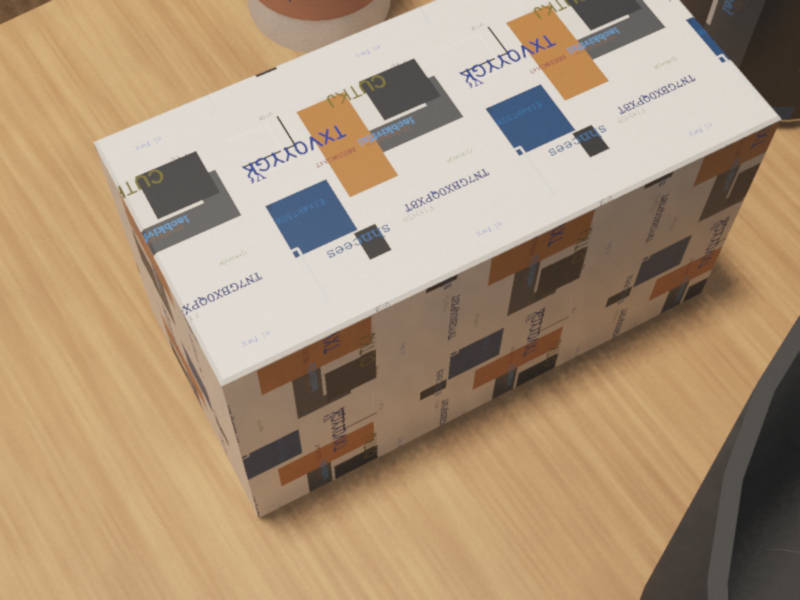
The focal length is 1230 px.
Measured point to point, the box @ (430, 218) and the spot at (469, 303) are 2.2 centimeters apart.
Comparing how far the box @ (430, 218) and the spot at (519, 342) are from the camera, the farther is the spot at (519, 342).
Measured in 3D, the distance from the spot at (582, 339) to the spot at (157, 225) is 12.1 centimeters.
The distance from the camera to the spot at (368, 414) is 28.9 centimeters.
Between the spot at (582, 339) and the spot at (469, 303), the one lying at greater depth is the spot at (582, 339).
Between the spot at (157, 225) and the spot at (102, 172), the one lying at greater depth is the spot at (102, 172).
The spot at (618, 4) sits 28.5 centimeters from the camera.
